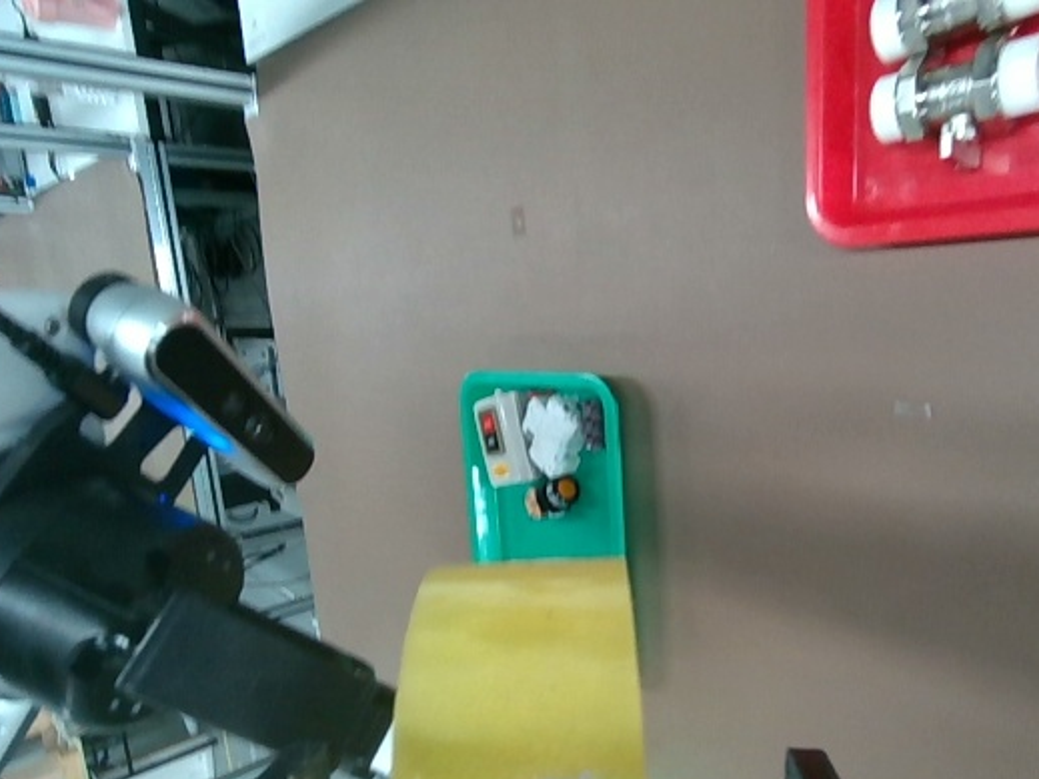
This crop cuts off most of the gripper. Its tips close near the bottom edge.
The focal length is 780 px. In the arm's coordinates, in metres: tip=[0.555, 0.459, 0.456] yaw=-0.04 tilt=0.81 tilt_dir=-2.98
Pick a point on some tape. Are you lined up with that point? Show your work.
Tape: at (519, 761)
Going straight down, the gripper lands at: (564, 765)
Error right in the picture ~ -0.004 m
Error up in the picture ~ 0.004 m
Picture right, in the arm's axes = (cos(yaw), sin(yaw)) = (cos(-0.04), sin(-0.04)) = (0.999, -0.040)
Picture up, in the arm's axes = (-sin(yaw), cos(yaw)) = (0.040, 0.999)
Move = error right * picture right + error up * picture up = -0.004 * (0.999, -0.040) + 0.004 * (0.040, 0.999) = (-0.004, 0.004) m
Target = tip + move = (0.555, 0.459) + (-0.004, 0.004) = (0.551, 0.463) m
Distance to move = sqrt((-0.004)**2 + 0.004**2) = 0.006 m
Lined up (within 0.02 m)? 0.006 < 0.02, so yes
